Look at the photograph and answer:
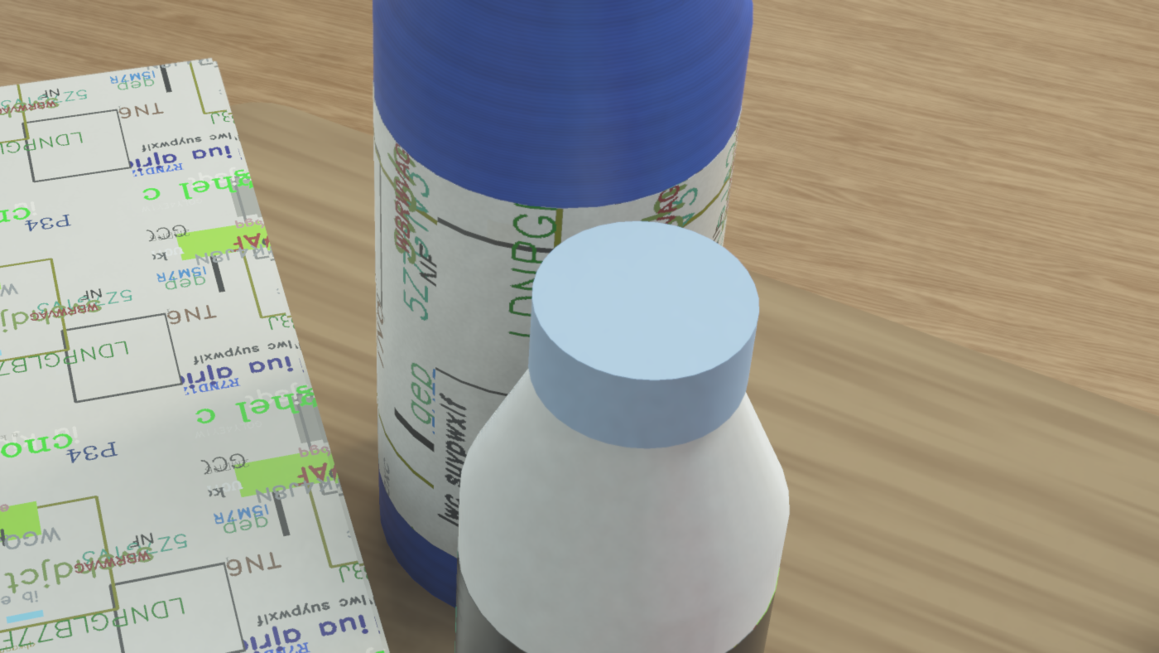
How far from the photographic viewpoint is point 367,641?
1.211ft

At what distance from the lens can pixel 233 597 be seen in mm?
374

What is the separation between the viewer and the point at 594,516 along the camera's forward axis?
293 millimetres

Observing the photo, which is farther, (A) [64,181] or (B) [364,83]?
(B) [364,83]

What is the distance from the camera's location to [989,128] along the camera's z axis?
2.013 metres

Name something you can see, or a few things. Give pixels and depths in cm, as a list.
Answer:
- bottle [626,461]: 29.0 cm

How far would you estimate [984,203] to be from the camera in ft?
6.354

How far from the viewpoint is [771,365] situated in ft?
1.509

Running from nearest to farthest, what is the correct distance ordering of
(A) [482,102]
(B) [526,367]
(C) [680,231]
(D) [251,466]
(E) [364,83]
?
(C) [680,231] < (A) [482,102] < (B) [526,367] < (D) [251,466] < (E) [364,83]

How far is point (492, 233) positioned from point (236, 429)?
8.6 centimetres

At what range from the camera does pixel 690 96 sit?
328 millimetres

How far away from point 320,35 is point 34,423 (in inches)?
66.41

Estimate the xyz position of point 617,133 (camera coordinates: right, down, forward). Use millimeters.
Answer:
(6, -29, 326)

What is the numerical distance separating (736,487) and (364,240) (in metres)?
0.199

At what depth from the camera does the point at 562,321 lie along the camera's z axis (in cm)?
28.4

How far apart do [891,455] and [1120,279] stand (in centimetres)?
148.9

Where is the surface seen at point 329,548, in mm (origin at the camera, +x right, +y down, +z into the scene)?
(-44, 39, 383)

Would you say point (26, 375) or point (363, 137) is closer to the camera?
point (26, 375)
